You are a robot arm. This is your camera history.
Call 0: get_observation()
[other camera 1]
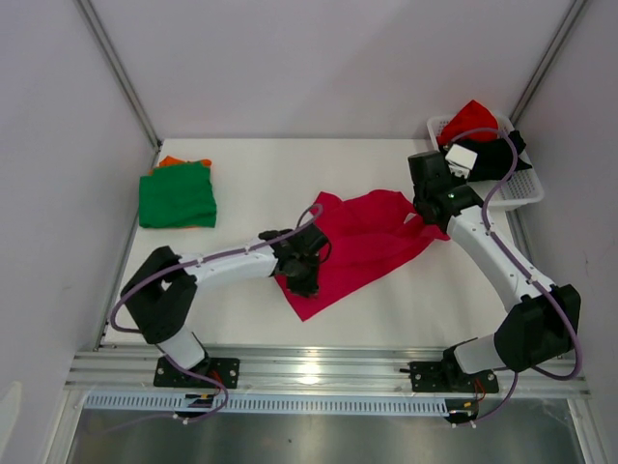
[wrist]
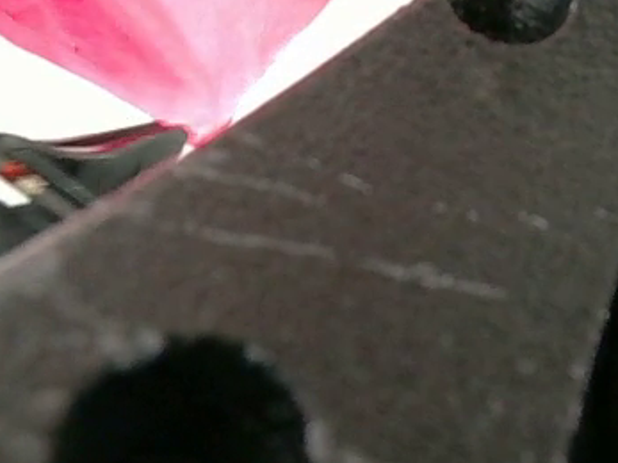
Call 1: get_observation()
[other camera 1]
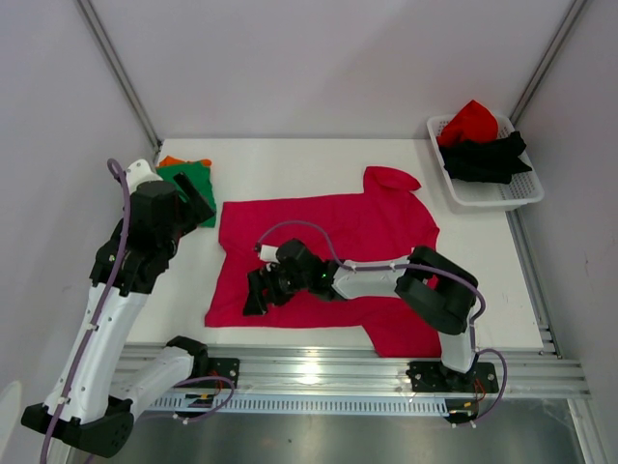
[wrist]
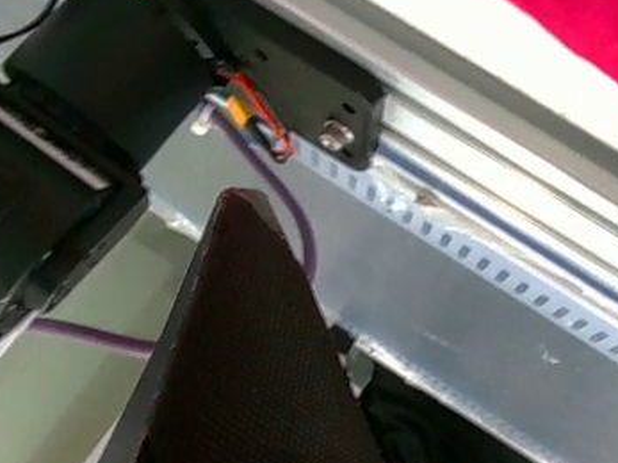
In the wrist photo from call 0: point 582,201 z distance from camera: 49 mm
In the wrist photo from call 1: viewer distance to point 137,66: 296 mm
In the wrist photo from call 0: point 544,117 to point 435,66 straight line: 9 mm
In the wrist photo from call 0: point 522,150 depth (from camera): 51 mm
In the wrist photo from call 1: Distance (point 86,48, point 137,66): 20 mm
